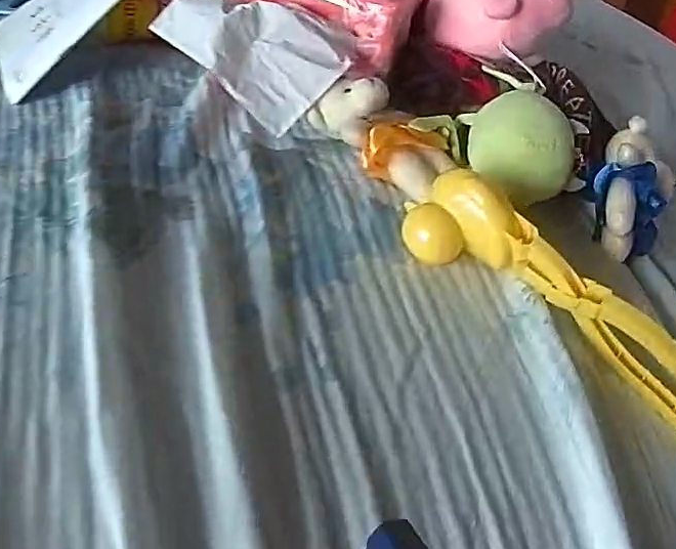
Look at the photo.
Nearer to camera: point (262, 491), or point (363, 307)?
point (262, 491)
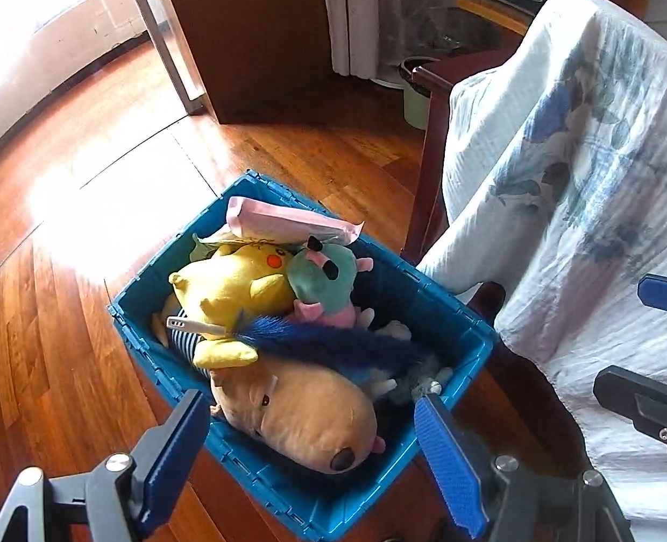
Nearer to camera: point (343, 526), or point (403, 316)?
point (343, 526)
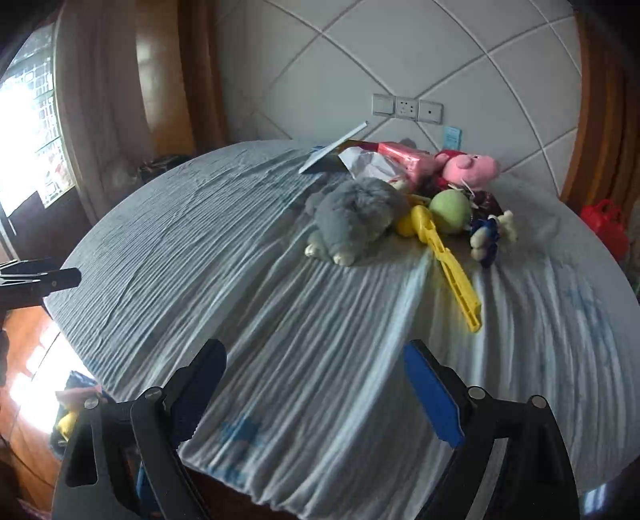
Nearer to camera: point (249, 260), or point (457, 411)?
point (457, 411)
